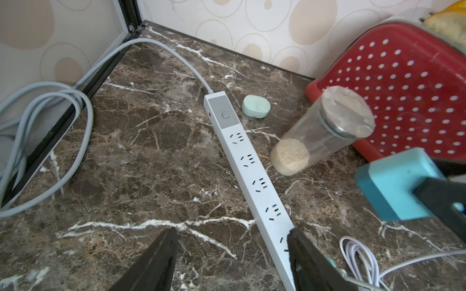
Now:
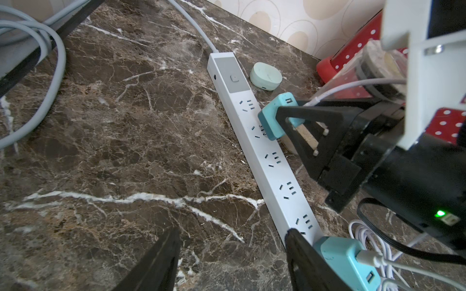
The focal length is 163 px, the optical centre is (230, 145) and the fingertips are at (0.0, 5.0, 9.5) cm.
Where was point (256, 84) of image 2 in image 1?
[247, 114]
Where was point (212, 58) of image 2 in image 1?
[206, 99]
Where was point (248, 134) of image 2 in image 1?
[238, 164]
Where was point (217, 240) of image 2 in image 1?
[213, 257]
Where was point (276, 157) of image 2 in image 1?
[262, 182]
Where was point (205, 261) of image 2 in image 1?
[203, 275]
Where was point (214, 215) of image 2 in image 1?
[210, 235]
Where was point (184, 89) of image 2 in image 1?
[185, 127]
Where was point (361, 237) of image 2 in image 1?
[351, 252]
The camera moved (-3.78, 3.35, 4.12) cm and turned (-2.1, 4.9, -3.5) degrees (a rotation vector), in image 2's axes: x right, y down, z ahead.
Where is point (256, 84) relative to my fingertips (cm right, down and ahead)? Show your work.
Same point in image 1: (247, 114)
Lens distortion: small, but non-square pixels can throw off triangulation
Estimated depth ≈ 30.3 cm
Right of the camera ≈ 4.7 cm
Down from the camera ≈ -10.6 cm
Offset = (right, down, depth) - fingertips = (4.7, -10.6, 30.3) - (0.0, 5.0, 9.5) = (4.7, -15.6, 20.8) cm
If I closed now, would that point be between the fingertips? no
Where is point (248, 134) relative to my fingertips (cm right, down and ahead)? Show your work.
Same point in image 1: (238, 164)
Lens distortion: small
Without the rotation = (238, 164) rotated by (2.1, -4.9, 3.5) degrees = (223, 158)
Parallax in x = 223 - 248 = -25 px
Pixels from centre = 223 - 230 = -7 px
Depth = (focal length * move right - pixels from centre * move ahead) / parallax = (163 * (-3.78) - (-7) * 4.12) / (-25) = (-616.14 - (-28.84)) / (-25) = -587.3 / (-25) = 23.5 cm
Right of the camera = (x - centre x) * depth / focal length = (248 - 230) * 23.5 / 163 = 2.6 cm
Down from the camera = (y - centre y) * depth / focal length = (134 - 145) * 23.5 / 163 = -1.6 cm
Offset = (right, down, depth) - fingertips = (2.6, -1.6, 23.5) - (0.0, 5.0, 9.5) = (2.6, -6.6, 14.0) cm
If I closed now, would that point be between the fingertips? no
